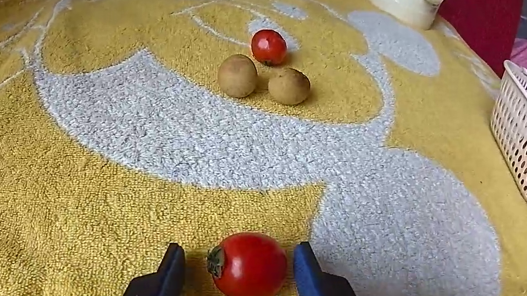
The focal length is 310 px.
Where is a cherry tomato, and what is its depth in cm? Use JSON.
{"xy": [246, 266], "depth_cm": 10.8}
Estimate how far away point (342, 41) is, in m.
0.28
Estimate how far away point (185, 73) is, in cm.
20.7
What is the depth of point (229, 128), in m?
0.18
